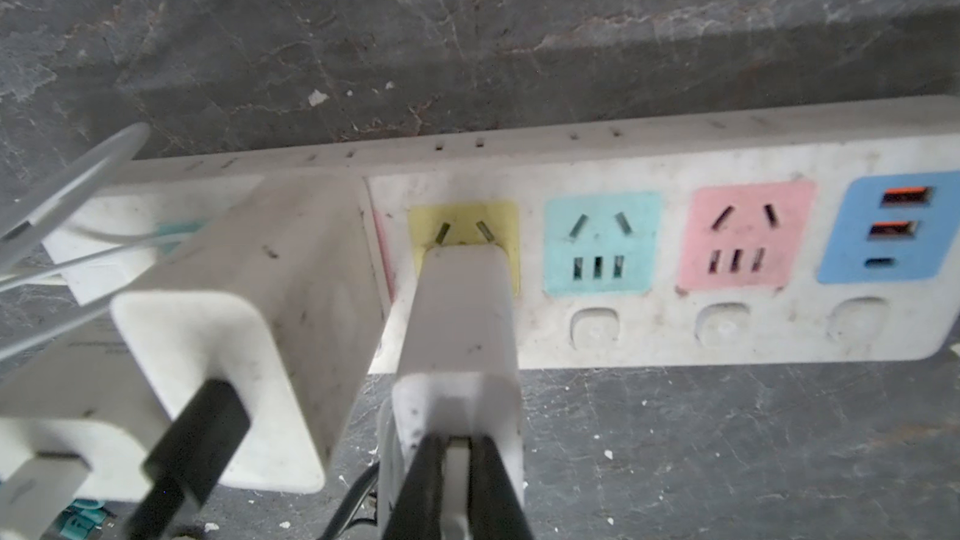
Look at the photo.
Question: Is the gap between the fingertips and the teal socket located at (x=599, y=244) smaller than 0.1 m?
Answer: yes

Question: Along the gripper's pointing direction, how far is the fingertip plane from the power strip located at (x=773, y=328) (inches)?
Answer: 1.8 in

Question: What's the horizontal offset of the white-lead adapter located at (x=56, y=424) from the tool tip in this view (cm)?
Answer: left 8.3 cm

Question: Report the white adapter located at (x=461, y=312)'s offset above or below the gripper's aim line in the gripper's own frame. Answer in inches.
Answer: up 1.0 in

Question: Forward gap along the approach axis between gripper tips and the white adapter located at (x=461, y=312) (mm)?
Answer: 16 mm

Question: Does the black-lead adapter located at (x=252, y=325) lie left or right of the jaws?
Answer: left

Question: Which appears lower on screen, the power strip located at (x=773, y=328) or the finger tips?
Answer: the finger tips

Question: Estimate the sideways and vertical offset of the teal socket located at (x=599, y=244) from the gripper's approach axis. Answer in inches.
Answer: right 1.6 in and up 1.0 in

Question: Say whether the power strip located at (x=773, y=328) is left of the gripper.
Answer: no

